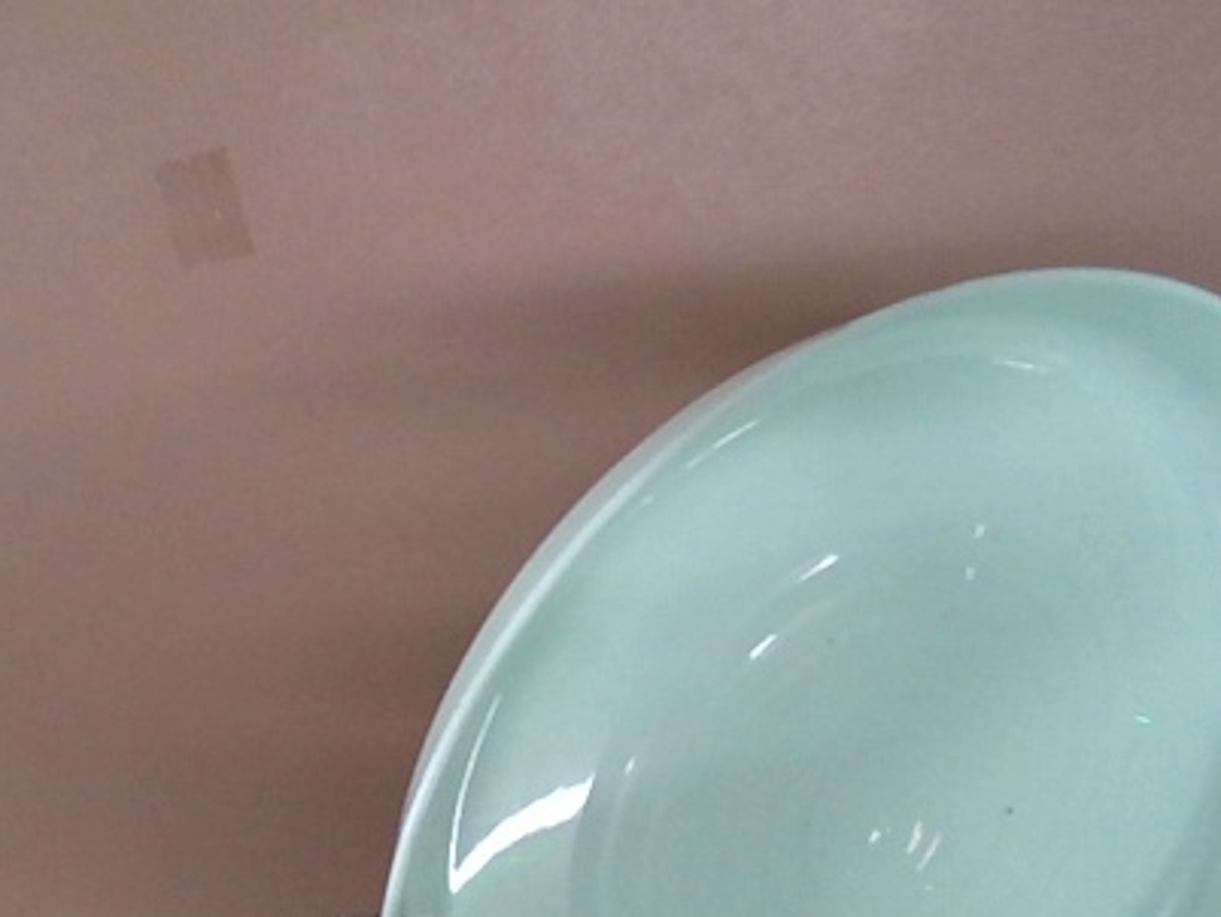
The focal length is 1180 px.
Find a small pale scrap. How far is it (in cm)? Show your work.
Pixel: (195, 186)
Opposite edges: (189, 154), (218, 260)
Size in pixels = sqrt((218 - 189)**2 + (260 - 154)**2) = 110 px
Real size ~ 2.9 cm
Distance from the camera = focal length * real size / size in pixels = 1180 * 2.9 / 110 = 31.1 cm
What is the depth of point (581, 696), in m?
0.165
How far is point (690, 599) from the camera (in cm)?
16.4
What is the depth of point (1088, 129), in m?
0.272
